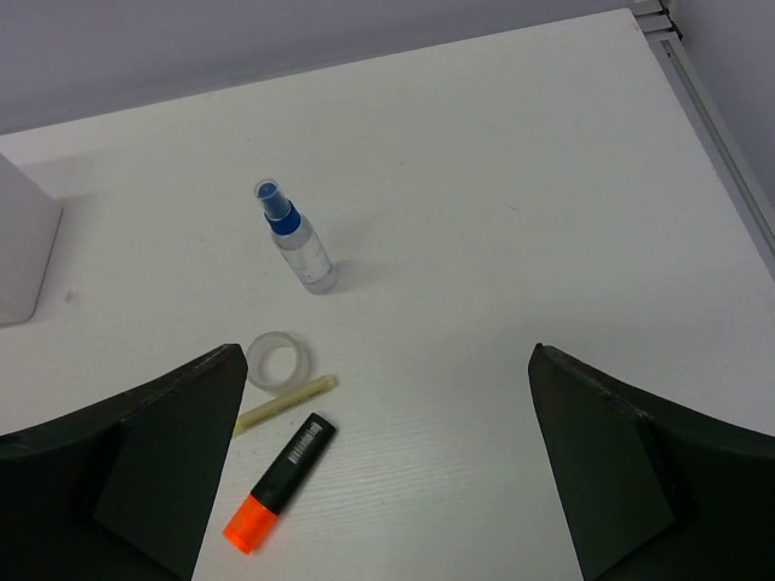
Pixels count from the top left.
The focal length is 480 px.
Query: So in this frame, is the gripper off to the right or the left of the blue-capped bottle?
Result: right
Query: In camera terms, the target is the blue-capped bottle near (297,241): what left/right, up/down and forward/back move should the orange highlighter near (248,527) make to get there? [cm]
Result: right by 3.1 cm; up by 20.2 cm; forward by 2.0 cm
